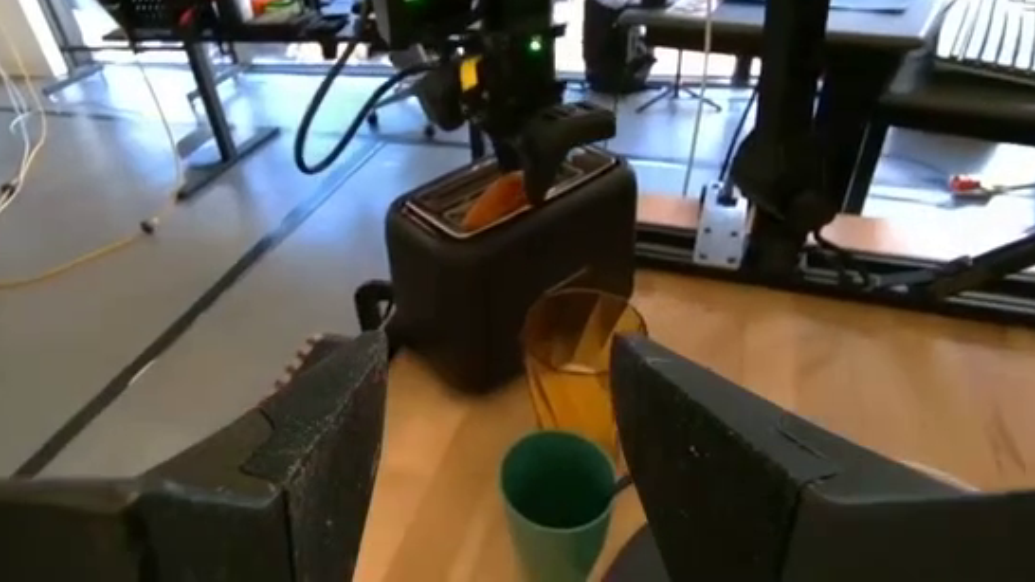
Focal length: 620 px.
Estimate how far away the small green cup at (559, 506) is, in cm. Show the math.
Actual span ≈ 7.0 cm
Edge pixels: (507, 506), (611, 506)
Span in the image = 611 − 507 = 104 px
Depth = focal length × actual span ÷ span in the image = 620 × 7.0 ÷ 104 = 41.7 cm
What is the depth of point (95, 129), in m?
3.689
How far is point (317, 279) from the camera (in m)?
2.255
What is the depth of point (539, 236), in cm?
53.2
